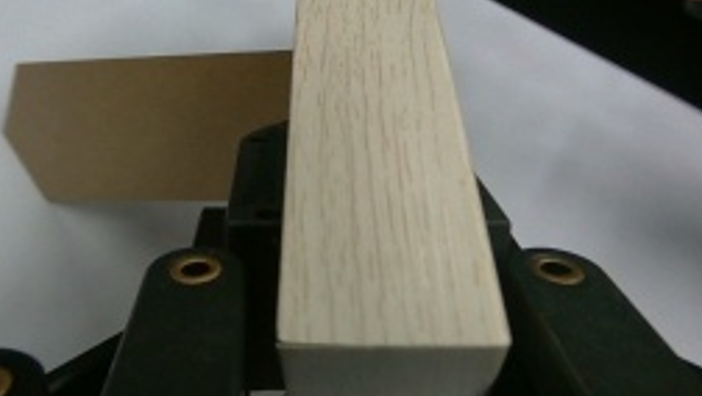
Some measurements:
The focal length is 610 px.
pixel (x=243, y=277) distance from viewpoint: 0.076 m
depth at pixel (x=254, y=29): 0.380 m
larger camera distance the brown back stand located at (x=143, y=118) or pixel (x=405, y=394): the brown back stand located at (x=143, y=118)
distance the brown back stand located at (x=143, y=118) to pixel (x=243, y=277): 0.172 m
pixel (x=380, y=40) camera depth: 0.092 m
Euclidean pixel (x=405, y=263)–pixel (x=466, y=202): 0.012 m
distance from camera to pixel (x=466, y=202): 0.074 m
sensor-to-pixel (x=196, y=263) distance: 0.078 m
